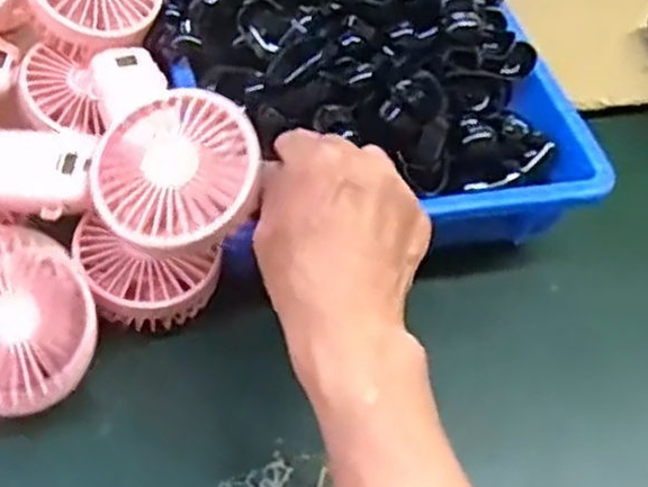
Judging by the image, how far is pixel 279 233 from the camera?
38.7cm

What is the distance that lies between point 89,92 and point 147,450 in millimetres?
217

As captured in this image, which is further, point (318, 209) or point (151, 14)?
point (151, 14)

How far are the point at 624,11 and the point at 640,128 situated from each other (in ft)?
0.350

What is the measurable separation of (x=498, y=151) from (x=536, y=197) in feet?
0.114

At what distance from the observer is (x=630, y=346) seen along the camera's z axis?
0.571 metres

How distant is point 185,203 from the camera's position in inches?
16.03

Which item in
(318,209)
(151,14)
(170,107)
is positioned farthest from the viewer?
(151,14)

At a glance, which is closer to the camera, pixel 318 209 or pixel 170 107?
pixel 318 209

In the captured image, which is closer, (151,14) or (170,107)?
(170,107)

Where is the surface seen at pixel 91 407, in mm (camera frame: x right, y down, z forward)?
(-131, 93, 446)

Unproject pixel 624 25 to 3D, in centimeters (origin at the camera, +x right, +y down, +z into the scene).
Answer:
(23.2, -17.4, 71.1)

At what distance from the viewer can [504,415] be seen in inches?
20.62

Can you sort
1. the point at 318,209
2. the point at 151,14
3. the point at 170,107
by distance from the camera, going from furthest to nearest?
the point at 151,14 > the point at 170,107 > the point at 318,209

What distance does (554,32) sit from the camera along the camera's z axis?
69.6 cm

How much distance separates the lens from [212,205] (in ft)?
1.329

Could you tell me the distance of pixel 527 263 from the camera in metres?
0.584

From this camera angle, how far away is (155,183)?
1.350ft

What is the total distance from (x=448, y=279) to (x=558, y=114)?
0.124 m

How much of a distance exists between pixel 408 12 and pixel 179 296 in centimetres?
22.8

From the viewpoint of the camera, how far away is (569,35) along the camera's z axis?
2.279 ft

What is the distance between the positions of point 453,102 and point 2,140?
27.0cm

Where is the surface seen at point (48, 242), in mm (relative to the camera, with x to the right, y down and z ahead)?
(-163, -1, 464)
